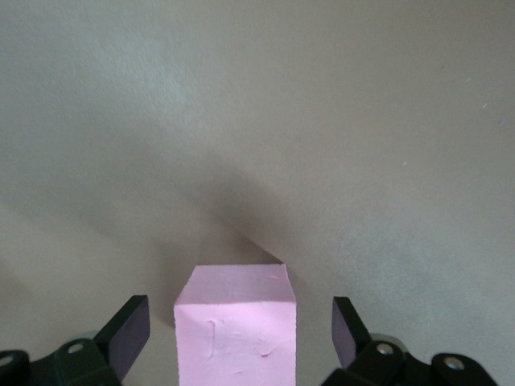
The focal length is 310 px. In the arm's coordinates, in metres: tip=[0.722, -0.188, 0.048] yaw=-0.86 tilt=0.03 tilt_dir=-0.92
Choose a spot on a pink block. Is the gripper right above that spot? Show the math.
Pink block: pixel (235, 311)
Spot straight below the gripper: (240, 314)
Error right in the image ≈ -0.002 m
Error up in the image ≈ 0.006 m
Image right, in the arm's axes = (cos(yaw), sin(yaw)) = (cos(-0.86), sin(-0.86)) = (0.652, -0.758)
Image up, in the arm's axes = (-sin(yaw), cos(yaw)) = (0.758, 0.652)
Move = error right × image right + error up × image up = -0.002 × (0.652, -0.758) + 0.006 × (0.758, 0.652) = (0.003, 0.005) m
Goal = tip + move = (0.722, -0.188) + (0.003, 0.005) = (0.725, -0.183) m
Distance to move = √(0.003² + 0.005²) = 0.006 m
Lined up (within 0.02 m)? 0.006 < 0.02, so yes
